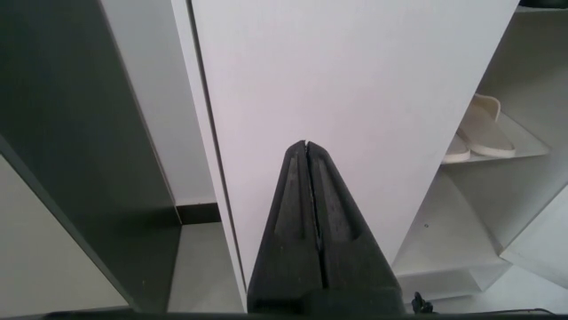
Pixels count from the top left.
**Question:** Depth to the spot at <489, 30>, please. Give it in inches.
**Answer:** Maybe 9.5 in.

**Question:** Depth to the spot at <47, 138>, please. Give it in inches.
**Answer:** Maybe 12.6 in.

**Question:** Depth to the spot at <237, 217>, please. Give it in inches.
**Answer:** Maybe 14.2 in.

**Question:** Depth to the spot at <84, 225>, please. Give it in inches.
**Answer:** Maybe 14.8 in.

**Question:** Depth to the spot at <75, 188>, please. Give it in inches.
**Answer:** Maybe 14.3 in.

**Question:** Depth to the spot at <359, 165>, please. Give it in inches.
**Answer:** Maybe 13.0 in.

